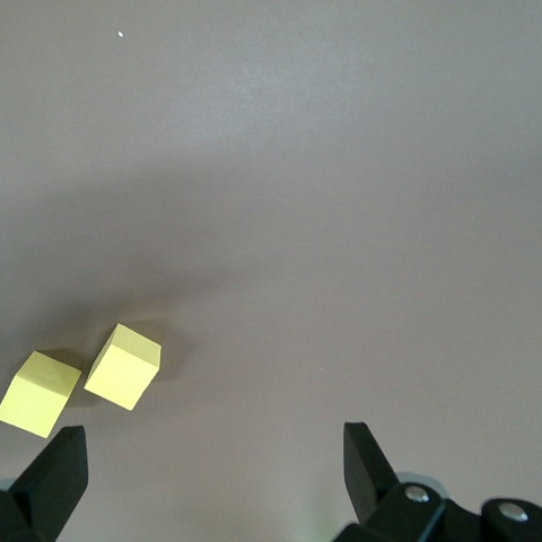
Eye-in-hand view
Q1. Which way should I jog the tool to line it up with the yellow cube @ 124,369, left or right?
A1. Left, that's it.

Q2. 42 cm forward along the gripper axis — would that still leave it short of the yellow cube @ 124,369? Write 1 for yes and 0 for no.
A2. 0

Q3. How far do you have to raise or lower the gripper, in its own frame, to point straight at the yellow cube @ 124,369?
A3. Move the gripper 8.4 cm down.

